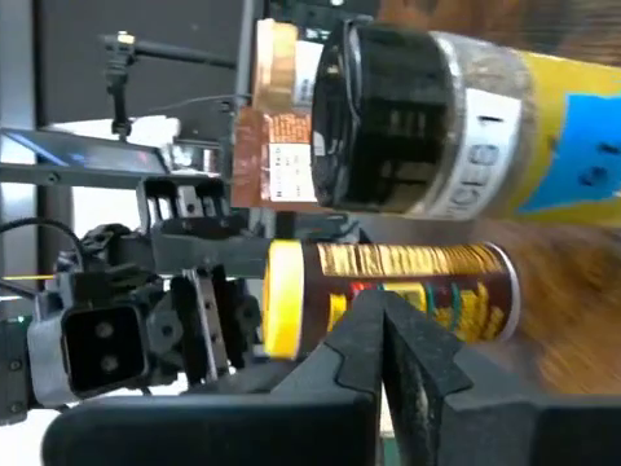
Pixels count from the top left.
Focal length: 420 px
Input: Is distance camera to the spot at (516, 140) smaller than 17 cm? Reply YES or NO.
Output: YES.
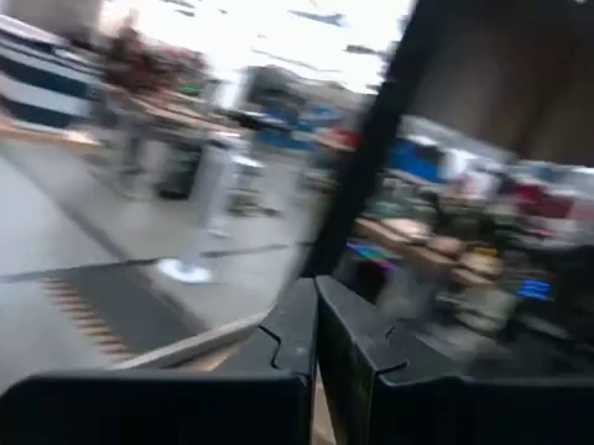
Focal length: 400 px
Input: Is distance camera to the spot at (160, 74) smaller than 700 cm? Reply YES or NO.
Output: YES.
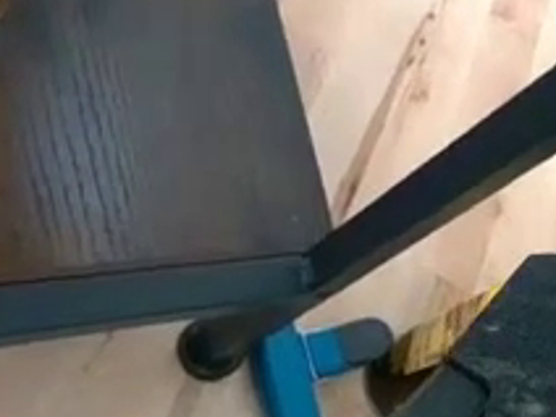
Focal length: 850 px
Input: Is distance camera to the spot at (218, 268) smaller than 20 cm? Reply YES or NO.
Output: NO.
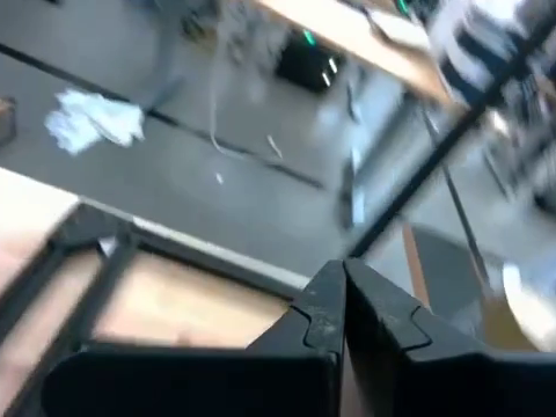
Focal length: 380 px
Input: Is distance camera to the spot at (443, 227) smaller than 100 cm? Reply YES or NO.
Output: NO.
